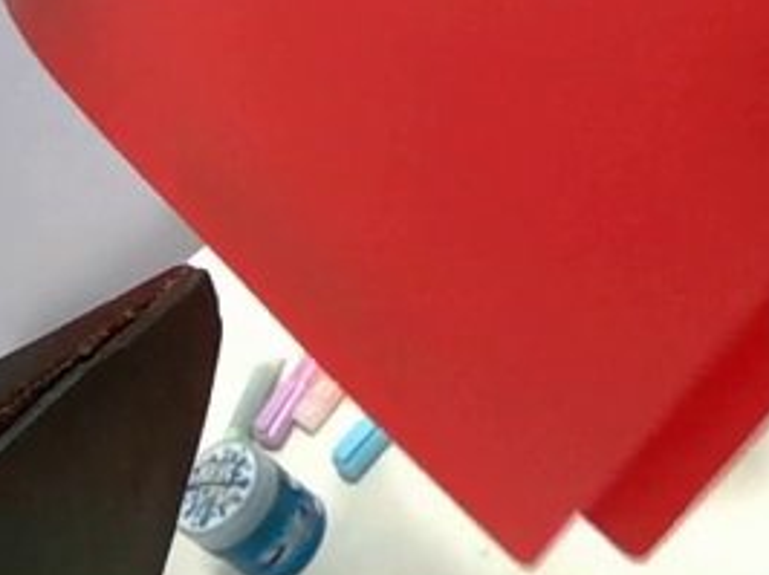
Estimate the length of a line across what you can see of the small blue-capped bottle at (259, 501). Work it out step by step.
Physical span ≈ 6.0 cm
Opposite edges: (221, 556), (282, 469)
Span in the image = √((282 - 221)² + (556 - 469)²) = 106 px
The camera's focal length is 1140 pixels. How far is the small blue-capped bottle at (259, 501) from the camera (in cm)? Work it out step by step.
Depth = focal length × physical span / span in the image = 1140 × 6.0 / 106 = 64.5 cm
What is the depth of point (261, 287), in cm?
29.6
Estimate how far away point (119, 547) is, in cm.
11.4
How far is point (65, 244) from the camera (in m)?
0.96
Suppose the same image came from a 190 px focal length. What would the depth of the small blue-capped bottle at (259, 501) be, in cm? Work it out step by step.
Depth = focal length × physical span / span in the image = 190 × 6.0 / 106 = 10.8 cm
